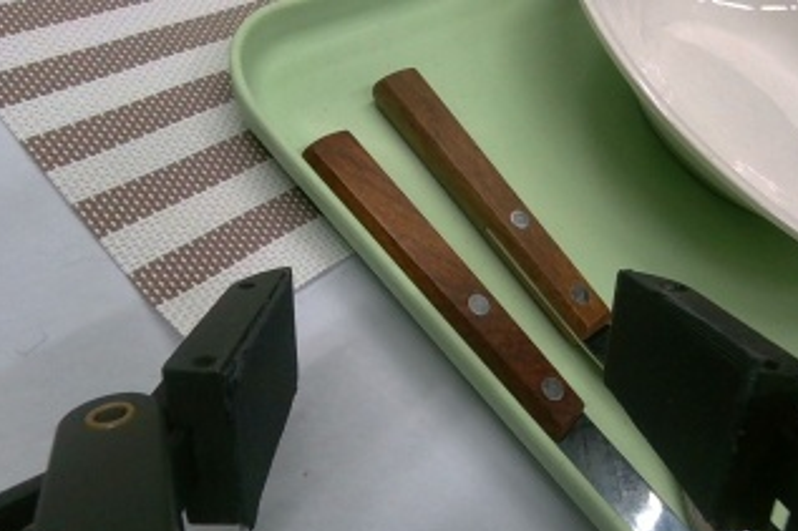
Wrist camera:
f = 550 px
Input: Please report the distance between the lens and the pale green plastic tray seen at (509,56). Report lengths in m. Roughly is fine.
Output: 0.21 m
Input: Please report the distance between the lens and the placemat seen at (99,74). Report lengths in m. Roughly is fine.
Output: 0.15 m
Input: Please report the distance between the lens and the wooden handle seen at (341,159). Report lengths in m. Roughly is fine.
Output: 0.15 m
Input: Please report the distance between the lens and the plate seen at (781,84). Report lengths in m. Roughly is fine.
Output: 0.25 m
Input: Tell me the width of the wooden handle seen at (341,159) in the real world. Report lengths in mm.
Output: 13 mm
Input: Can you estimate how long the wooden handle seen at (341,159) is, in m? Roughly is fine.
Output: 0.10 m
